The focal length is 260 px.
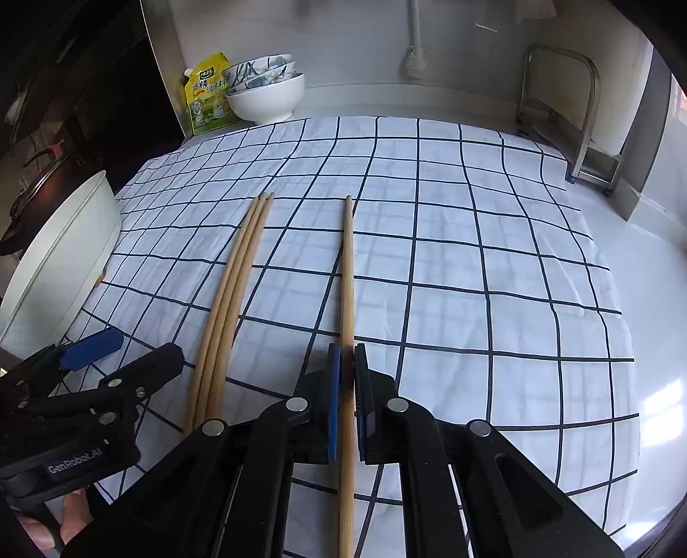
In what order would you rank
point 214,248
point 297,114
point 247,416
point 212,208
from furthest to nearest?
point 297,114
point 212,208
point 214,248
point 247,416

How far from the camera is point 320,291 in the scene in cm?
15.6

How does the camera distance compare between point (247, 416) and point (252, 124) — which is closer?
point (247, 416)

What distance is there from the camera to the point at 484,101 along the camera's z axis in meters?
0.32

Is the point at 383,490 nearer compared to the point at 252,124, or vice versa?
the point at 383,490

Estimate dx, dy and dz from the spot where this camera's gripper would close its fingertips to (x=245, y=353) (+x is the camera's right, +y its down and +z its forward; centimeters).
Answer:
(-5.6, -0.3, 0.8)

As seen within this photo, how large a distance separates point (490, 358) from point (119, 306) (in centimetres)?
28.1

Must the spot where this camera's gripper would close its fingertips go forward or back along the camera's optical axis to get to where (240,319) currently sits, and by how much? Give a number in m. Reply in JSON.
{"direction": "forward", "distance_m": 0.021}

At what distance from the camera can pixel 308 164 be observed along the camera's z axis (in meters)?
0.25

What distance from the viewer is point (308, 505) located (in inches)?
3.49

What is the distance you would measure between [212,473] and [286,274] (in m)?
0.13

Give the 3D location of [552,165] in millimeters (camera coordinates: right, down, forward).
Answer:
(226, -138, 194)

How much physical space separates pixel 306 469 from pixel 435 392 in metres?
0.07

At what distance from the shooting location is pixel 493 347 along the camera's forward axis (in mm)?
121

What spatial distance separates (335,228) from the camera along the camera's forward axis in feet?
0.61

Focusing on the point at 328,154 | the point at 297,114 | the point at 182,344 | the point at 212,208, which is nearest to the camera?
the point at 182,344

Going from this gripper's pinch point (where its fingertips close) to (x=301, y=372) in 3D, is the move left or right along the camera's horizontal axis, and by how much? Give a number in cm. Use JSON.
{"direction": "left", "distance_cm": 2.3}

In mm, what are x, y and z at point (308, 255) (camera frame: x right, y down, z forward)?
(-24, -25, 174)

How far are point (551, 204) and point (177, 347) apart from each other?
1.019 feet

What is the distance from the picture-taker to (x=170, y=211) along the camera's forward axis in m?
0.24

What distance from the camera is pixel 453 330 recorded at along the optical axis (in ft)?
0.43

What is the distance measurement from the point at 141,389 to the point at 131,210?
0.34 meters

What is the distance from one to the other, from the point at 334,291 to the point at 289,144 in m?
0.23

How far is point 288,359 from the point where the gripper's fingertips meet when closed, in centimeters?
3.1

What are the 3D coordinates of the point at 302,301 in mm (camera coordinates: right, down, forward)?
(-25, 5, 153)

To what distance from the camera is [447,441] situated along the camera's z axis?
0.213 ft
